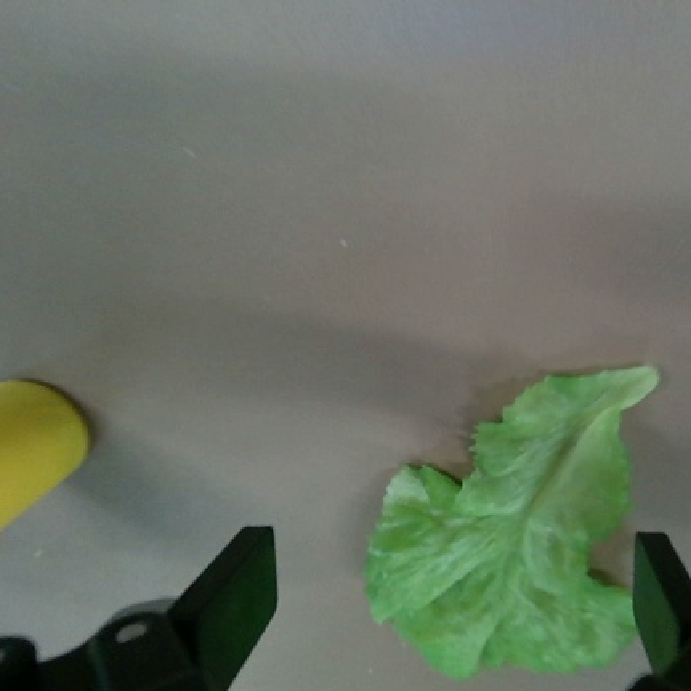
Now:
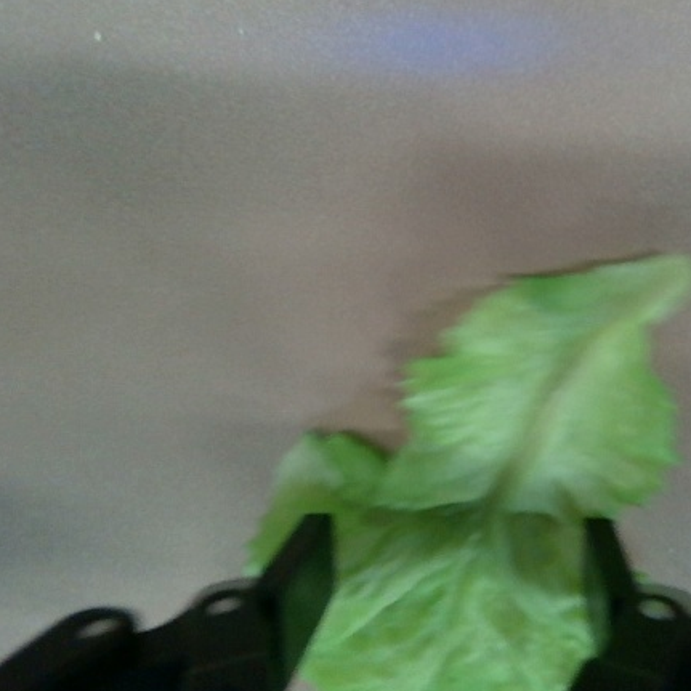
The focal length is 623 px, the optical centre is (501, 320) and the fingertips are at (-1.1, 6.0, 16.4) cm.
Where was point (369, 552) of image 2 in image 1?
[443, 543]
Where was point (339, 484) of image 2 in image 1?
[426, 500]
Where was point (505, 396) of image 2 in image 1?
[537, 448]
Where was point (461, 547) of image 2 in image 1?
[505, 544]
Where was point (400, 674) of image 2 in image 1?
[468, 632]
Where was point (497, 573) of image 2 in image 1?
[530, 563]
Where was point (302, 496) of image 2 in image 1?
[401, 506]
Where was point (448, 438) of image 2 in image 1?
[499, 472]
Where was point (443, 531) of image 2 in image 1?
[492, 533]
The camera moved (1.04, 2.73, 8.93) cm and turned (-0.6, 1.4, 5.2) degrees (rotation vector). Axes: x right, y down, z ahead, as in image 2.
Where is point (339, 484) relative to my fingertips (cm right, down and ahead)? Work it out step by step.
Match in image 1: (426, 500)
Lens distortion: small
Corrected for the turn = (426, 500) rotated by (0.6, -1.4, -5.2) degrees = (427, 500)
Parallax in x = 427 - 339 = 88 px
Pixels from centre = 427 - 501 = -74 px
Depth = (focal length * move right - pixels from centre * move ahead) / parallax = (623 * 1.04 - (-74) * 8.93) / 88 = (647.92 - (-660.82)) / 88 = 1308.74 / 88 = 14.9 cm
Right of the camera = (x - centre x) * depth / focal length = (339 - 501) * 14.9 / 623 = -3.9 cm
Down from the camera = (y - centre y) * depth / focal length = (484 - 320) * 14.9 / 623 = 3.9 cm
Offset = (right, down, depth) - fingertips = (-3.9, 3.9, 14.9) - (-1.1, 6.0, 16.4) = (-2.8, -2.1, -1.5) cm
Would closing now pinch that exact spot? no
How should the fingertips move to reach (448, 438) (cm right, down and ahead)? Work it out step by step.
Match in image 1: (499, 472)
Lens distortion: small
Corrected for the turn = (499, 472) rotated by (0.6, -1.4, -5.2) degrees = (497, 465)
Parallax in x = 497 - 448 = 49 px
Pixels from centre = 497 - 501 = -4 px
Depth = (focal length * move right - pixels from centre * move ahead) / parallax = (623 * 1.04 - (-4) * 8.93) / 49 = (647.92 - (-35.72)) / 49 = 683.64 / 49 = 14.0 cm
Right of the camera = (x - centre x) * depth / focal length = (448 - 501) * 14.0 / 623 = -1.2 cm
Down from the camera = (y - centre y) * depth / focal length = (438 - 320) * 14.0 / 623 = 2.7 cm
Offset = (right, down, depth) - fingertips = (-1.2, 2.7, 14.0) - (-1.1, 6.0, 16.4) = (-0.1, -3.3, -2.4) cm
Would closing now pinch that exact spot? no
